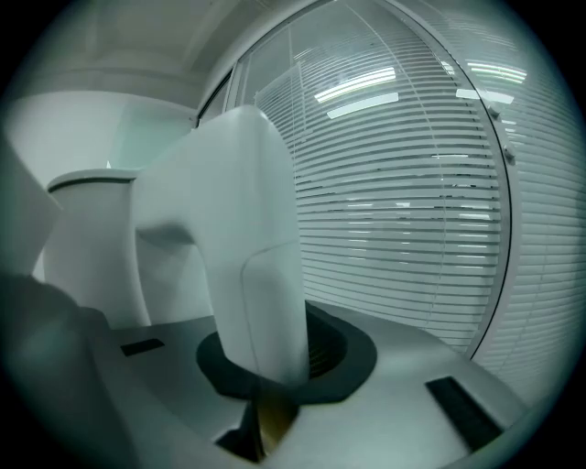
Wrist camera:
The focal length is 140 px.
1. Find the real distance, not the image one, between the spot at (215, 112) and the spot at (317, 126).
~133.7 cm
2. Guess how far the spot at (317, 126) is from the lens.
~99.3 cm
3. What distance separates the spot at (215, 112) from the camera?
~125.6 cm
